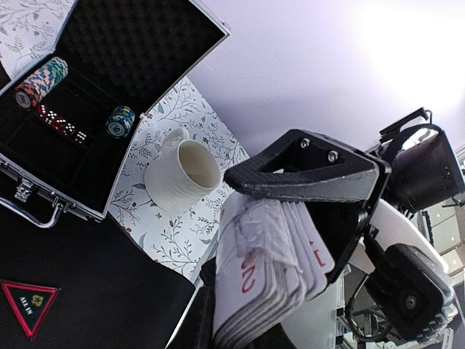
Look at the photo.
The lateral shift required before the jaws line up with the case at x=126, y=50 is 16 cm left.
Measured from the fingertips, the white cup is 25 cm away.
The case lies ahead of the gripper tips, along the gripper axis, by 30 cm.
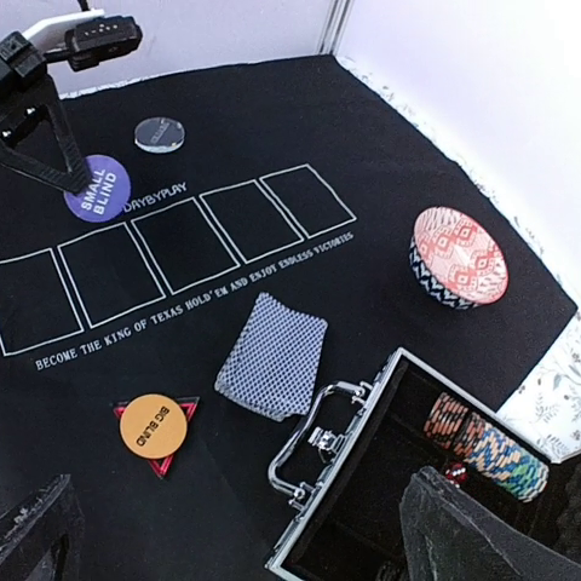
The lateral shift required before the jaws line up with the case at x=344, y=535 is 8 cm right.
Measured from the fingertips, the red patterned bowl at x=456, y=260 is 41 cm away.
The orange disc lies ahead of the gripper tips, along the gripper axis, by 15 cm.
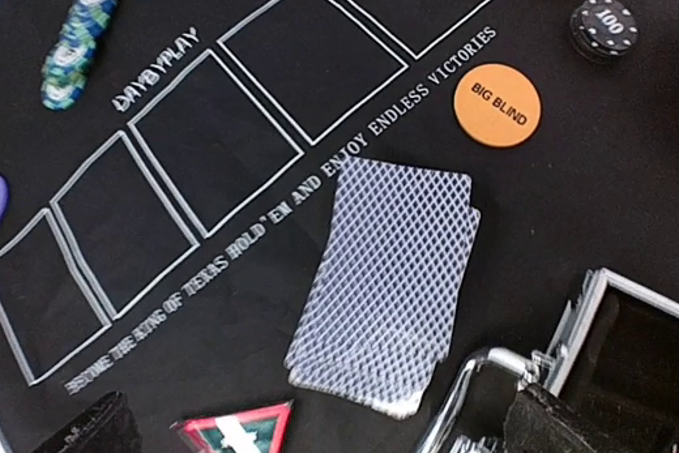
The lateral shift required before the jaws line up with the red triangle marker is 4 cm left.
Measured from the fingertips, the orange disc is 19 cm away.
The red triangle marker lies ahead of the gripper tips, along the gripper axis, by 7 cm.
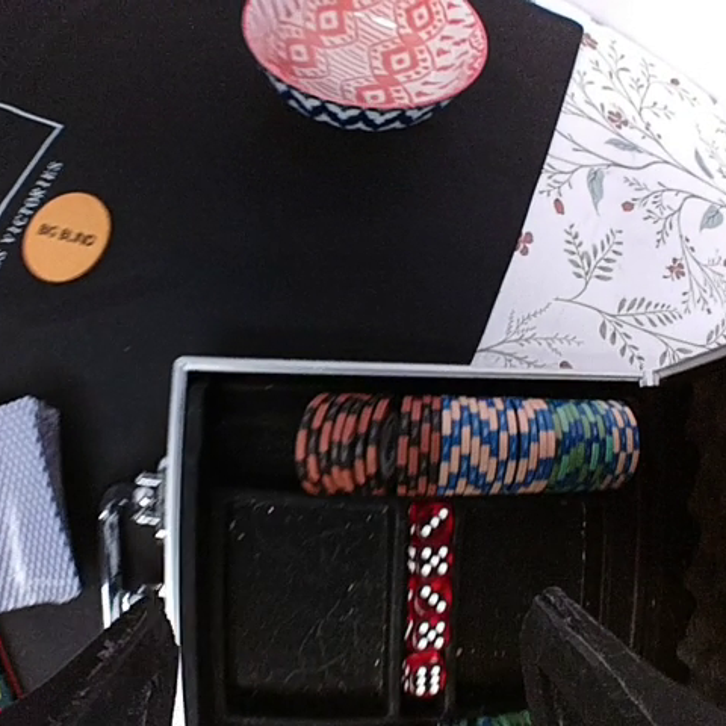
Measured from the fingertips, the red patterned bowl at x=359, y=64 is 27 cm away.
